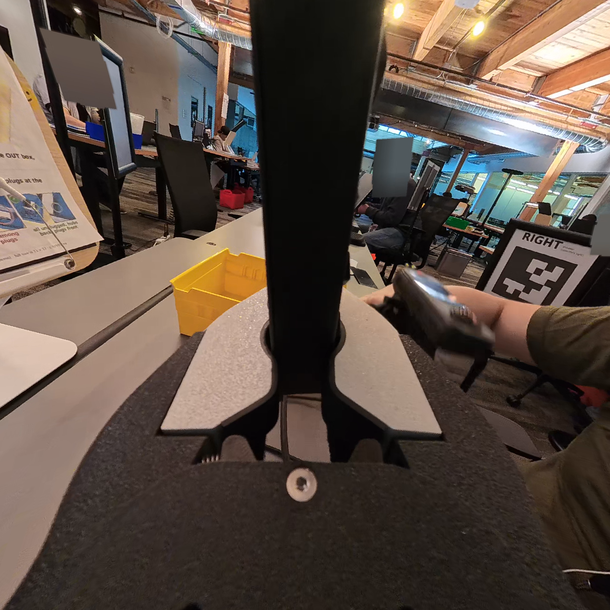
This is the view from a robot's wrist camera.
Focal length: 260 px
Of the spot at pixel column 504, row 233 and the silver hex screw at pixel column 301, row 484, which lies nearer to the camera?
The silver hex screw at pixel column 301, row 484

What's the depth to the tall black bar at pixel column 313, row 165?
0.054 m

Taking 0.2 m as the threshold, is the olive-green sleeve at pixel column 571, row 343 beyond it from the camera?
Yes

Please compare the spot at pixel column 137, row 420 and the spot at pixel column 492, row 53 and say which is nearer to the camera.
The spot at pixel column 137, row 420

How far does the spot at pixel column 146, row 145 lie from the point of view of this shot?
2.406 m

Give me the depth of the spot at pixel column 183, row 493.
0.048 m

Which one is deeper in the image, the spot at pixel column 259, row 221 or the spot at pixel column 141, row 334?
The spot at pixel column 259, row 221

